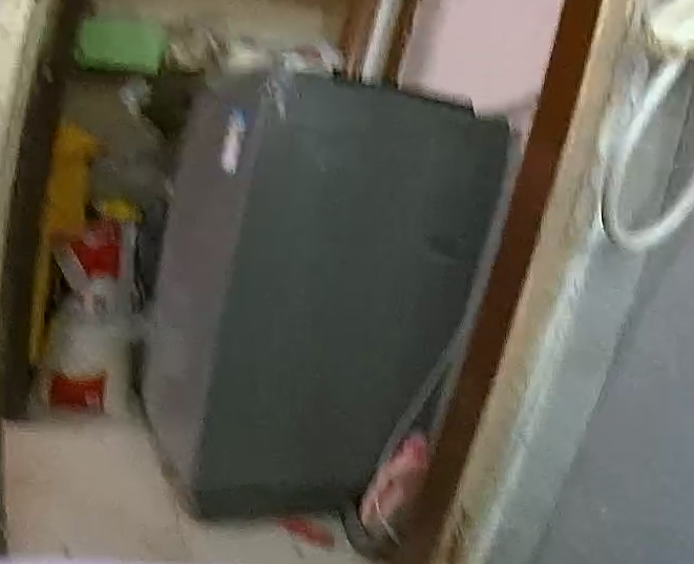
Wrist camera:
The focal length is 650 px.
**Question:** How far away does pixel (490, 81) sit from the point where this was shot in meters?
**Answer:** Roughly 1.38 meters from the viewpoint.

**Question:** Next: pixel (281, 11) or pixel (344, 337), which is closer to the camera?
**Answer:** It's pixel (344, 337).

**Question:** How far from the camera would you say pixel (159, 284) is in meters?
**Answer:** Roughly 1.44 meters from the viewpoint.

